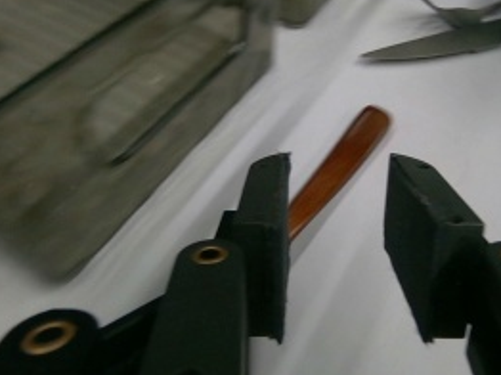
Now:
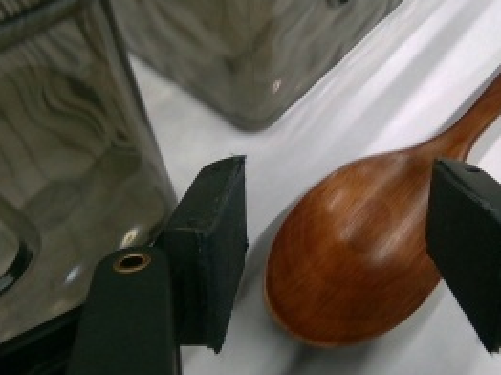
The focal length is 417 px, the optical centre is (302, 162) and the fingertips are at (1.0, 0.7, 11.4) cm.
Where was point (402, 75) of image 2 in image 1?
[216, 199]
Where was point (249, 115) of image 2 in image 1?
[55, 269]
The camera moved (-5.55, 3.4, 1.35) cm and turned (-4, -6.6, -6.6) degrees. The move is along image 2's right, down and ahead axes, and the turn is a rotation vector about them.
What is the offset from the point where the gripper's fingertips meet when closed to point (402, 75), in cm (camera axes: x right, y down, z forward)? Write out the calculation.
Same point in image 1: (216, 199)
Lens distortion: small
Without the rotation = (216, 199) rotated by (4, 6.6, 6.6) degrees = (263, 162)
Parallax in x = 263 - 402 = -139 px
Pixels from centre = 263 - 302 = -39 px
Depth = (focal length * move right - pixels from centre * move ahead) / parallax = (417 * (-5.55) - (-39) * 1.35) / (-139) = (-2314.35 - (-52.65)) / (-139) = -2261.7 / (-139) = 16.3 cm
Right of the camera = (x - centre x) * depth / focal length = (402 - 302) * 16.3 / 417 = 3.9 cm
Down from the camera = (y - centre y) * depth / focal length = (75 - 162) * 16.3 / 417 = -3.4 cm
From the fingertips = (right, down, depth) - fingertips = (3.9, -3.4, 16.3) - (1.0, 0.7, 11.4) = (2.9, -4.1, 4.9) cm
Between the fingers? no
